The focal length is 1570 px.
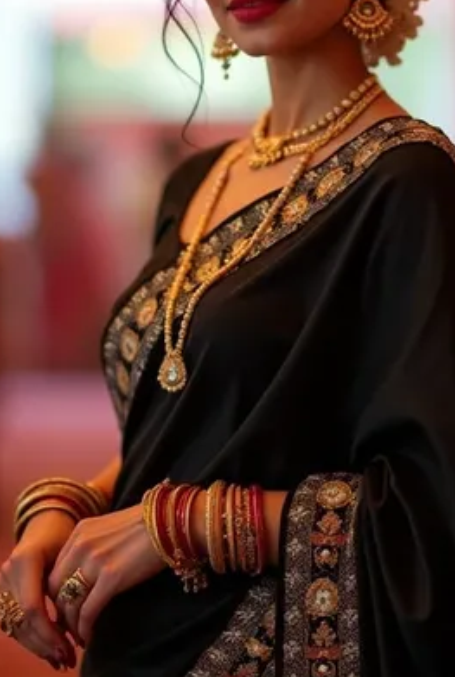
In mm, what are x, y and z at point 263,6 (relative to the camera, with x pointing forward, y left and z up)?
(1498, -35, 319)

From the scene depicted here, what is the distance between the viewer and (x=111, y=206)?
13.3 metres

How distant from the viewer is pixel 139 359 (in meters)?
1.60

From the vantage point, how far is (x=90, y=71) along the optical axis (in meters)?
13.4

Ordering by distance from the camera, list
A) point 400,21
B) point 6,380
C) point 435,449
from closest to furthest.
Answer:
point 435,449, point 400,21, point 6,380

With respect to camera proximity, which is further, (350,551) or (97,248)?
(97,248)

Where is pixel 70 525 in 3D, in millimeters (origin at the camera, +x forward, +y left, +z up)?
(1568, 156, -185)

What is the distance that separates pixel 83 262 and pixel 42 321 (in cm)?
61

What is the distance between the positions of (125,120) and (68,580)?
1223 cm

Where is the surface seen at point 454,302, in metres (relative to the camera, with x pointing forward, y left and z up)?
(1.36, -0.20, 0.03)

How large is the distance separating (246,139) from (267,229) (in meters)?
0.25

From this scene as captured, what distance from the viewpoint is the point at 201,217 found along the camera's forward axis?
1.66 meters

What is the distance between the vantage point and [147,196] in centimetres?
1342

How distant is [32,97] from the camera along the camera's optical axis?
13308 mm

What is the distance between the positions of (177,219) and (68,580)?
45 cm

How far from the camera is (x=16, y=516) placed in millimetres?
1609

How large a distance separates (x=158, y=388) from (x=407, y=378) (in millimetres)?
318

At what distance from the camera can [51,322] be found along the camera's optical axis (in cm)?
1319

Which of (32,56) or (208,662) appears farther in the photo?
(32,56)

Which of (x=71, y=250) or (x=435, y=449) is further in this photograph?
(x=71, y=250)

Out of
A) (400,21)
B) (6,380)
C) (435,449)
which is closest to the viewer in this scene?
(435,449)

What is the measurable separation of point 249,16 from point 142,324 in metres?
0.33

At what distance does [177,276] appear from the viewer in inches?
63.2
